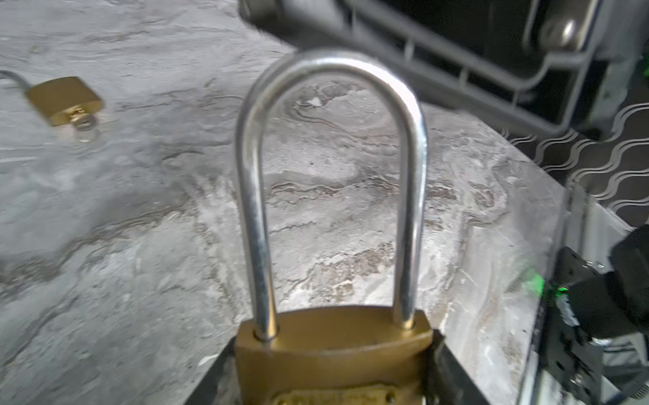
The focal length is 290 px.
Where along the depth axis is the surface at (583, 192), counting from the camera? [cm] around 53.4 centimeters
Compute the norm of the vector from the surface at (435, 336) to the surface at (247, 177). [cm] around 7.0 centimeters
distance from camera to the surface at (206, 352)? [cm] around 23.5 centimeters
